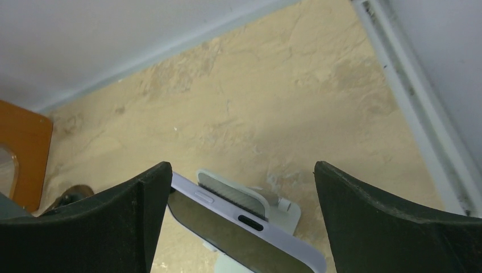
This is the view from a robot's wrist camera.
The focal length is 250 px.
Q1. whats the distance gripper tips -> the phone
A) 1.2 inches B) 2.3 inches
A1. B

